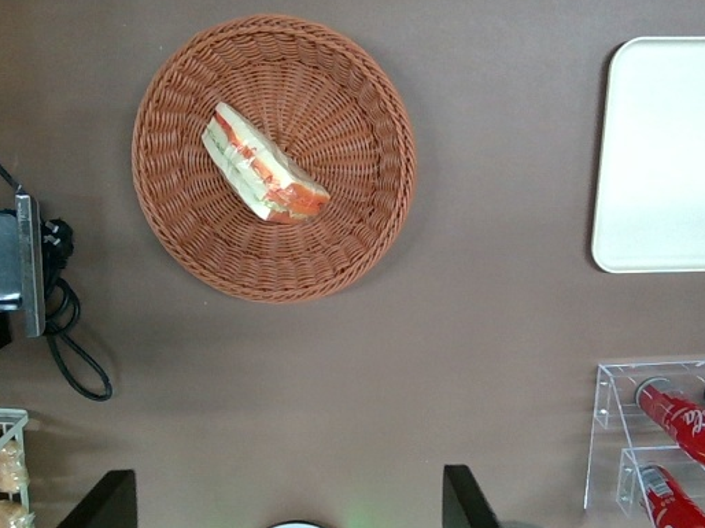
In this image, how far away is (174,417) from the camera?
692mm

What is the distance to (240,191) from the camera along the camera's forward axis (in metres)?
0.506

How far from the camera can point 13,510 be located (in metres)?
0.680

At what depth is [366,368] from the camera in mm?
674

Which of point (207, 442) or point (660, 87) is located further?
point (207, 442)

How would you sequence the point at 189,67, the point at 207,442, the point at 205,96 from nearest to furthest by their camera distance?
the point at 189,67, the point at 205,96, the point at 207,442

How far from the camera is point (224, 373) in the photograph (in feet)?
2.217

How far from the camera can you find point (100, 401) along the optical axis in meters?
0.685

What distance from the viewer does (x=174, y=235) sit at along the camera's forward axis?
57.9 centimetres

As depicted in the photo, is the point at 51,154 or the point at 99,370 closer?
the point at 51,154

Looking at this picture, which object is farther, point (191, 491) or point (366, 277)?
point (191, 491)

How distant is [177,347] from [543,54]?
0.550m

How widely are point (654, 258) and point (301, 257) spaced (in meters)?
0.427

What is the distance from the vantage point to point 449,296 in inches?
25.58

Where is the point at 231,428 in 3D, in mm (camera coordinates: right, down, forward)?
(-158, 215, 697)

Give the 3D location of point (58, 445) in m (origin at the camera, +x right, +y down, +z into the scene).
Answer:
(-0.384, 0.237, 0.702)

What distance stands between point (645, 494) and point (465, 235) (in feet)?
1.193

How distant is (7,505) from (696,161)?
0.939m

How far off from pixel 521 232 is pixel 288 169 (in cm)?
29.3

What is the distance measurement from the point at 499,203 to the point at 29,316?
0.530 metres

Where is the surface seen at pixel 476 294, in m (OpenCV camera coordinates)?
(0.152, 0.037, 0.649)

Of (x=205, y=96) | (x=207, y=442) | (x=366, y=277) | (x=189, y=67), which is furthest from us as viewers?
(x=207, y=442)

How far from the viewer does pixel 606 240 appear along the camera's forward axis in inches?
24.66
